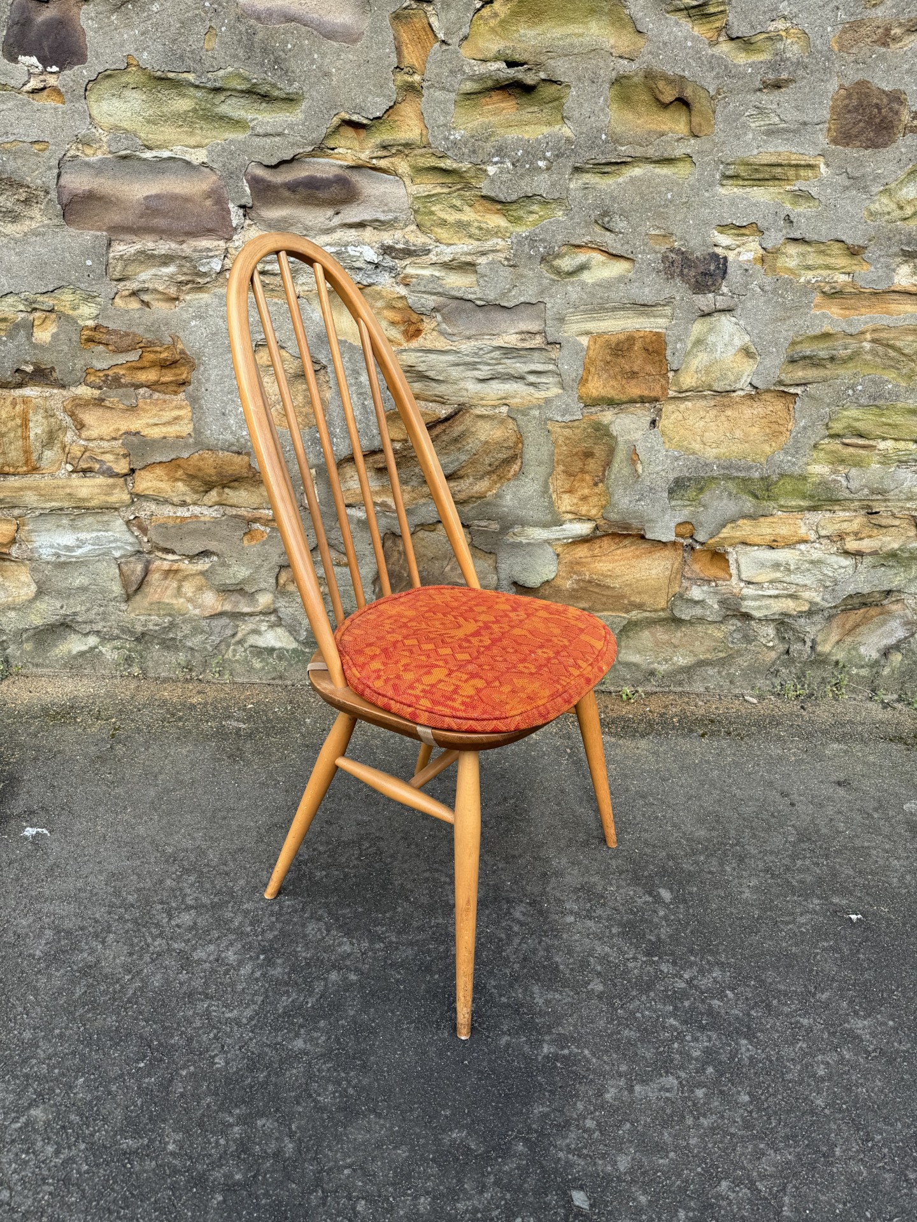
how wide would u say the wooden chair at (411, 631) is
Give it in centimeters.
About 35.3 centimeters across.
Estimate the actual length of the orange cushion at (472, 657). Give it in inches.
Around 13.8 inches, longest side.
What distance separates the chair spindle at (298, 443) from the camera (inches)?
The depth is 61.4 inches.
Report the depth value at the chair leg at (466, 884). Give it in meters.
Somewhere near 1.385 meters.
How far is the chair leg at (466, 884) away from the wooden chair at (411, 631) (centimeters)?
34.1 centimeters or so.
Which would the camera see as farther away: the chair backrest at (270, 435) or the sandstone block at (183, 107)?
The sandstone block, it's more distant.
